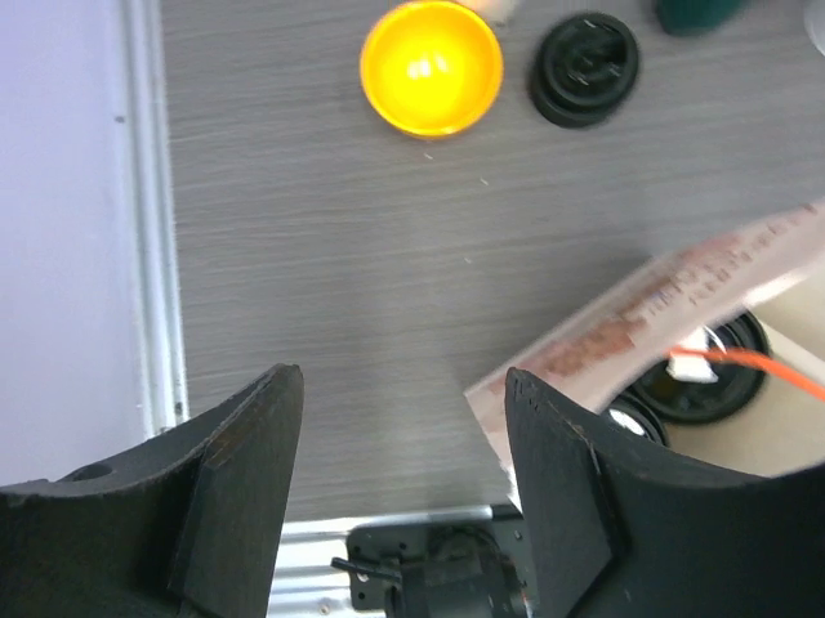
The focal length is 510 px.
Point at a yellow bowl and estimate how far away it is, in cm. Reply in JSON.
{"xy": [431, 57], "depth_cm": 43.4}
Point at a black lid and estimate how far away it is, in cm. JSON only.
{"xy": [585, 70], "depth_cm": 41.3}
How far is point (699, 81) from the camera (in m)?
0.45
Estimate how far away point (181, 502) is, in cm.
7.0
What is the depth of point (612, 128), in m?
0.45
